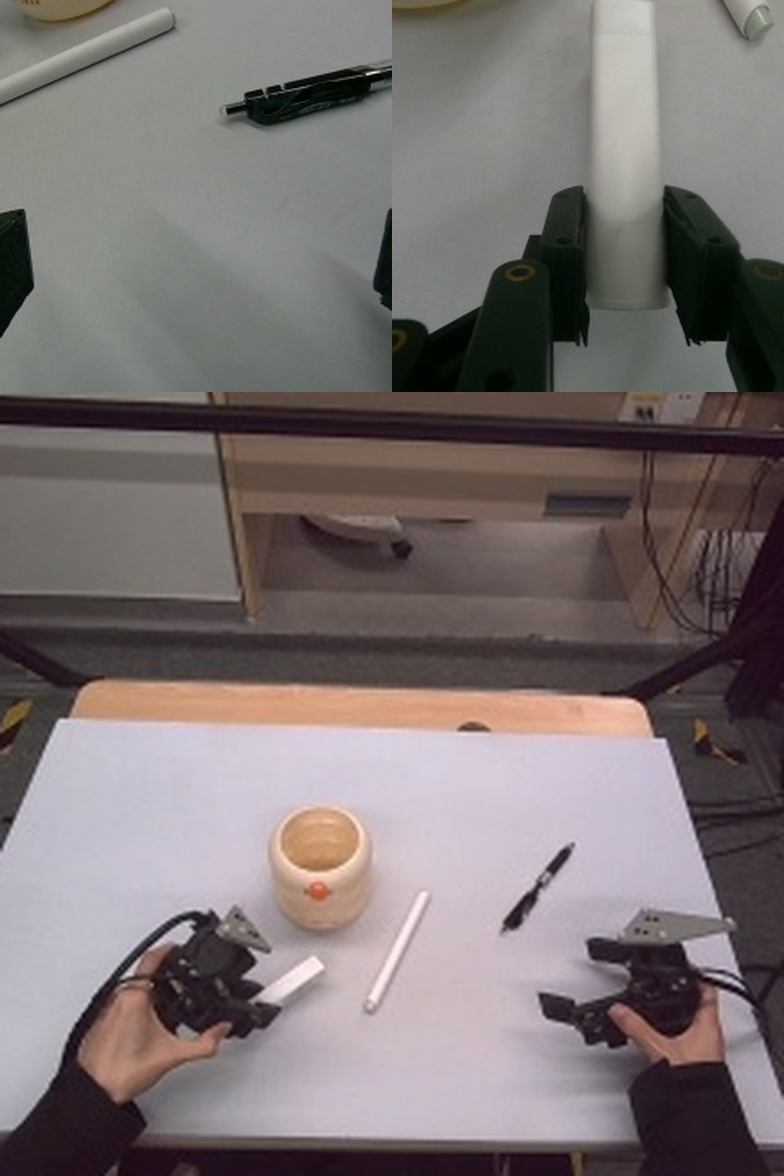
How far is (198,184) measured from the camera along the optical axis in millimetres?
146

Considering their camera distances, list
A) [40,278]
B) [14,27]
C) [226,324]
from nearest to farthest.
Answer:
[226,324] → [40,278] → [14,27]

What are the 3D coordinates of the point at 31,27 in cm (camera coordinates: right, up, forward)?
(-12.2, 12.6, 25.5)

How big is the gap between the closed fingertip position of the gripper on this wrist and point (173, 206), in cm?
3.1

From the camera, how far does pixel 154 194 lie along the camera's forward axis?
0.482ft

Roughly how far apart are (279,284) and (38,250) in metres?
0.095

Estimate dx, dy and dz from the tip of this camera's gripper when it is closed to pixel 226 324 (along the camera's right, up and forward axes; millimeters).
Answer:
(9, -34, 0)

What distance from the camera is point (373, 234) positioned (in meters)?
0.121

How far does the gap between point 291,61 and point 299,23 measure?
0.032 meters

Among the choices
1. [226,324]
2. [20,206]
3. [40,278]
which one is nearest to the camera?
[226,324]

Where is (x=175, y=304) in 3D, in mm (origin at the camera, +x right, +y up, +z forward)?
(-7, -37, 119)

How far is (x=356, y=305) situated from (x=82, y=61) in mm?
186

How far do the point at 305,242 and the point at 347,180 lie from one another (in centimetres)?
3.0

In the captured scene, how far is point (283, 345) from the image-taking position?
10.7 centimetres

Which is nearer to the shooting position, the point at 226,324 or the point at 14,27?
the point at 226,324

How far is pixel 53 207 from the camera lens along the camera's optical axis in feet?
0.501

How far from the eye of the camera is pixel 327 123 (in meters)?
0.152

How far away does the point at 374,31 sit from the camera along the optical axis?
0.583 feet

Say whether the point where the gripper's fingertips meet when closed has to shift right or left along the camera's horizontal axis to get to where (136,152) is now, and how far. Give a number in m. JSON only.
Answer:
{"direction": "left", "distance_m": 0.028}

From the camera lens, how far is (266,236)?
0.128m

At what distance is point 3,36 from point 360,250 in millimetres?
276

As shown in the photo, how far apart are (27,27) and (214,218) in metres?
0.226

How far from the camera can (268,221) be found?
131 mm

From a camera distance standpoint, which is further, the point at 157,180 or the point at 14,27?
the point at 14,27

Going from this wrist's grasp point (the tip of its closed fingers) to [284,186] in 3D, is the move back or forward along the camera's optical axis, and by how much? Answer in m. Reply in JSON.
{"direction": "forward", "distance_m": 0.025}

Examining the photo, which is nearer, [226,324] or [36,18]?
[226,324]

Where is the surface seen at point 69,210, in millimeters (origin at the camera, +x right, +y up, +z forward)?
(-55, -6, 151)
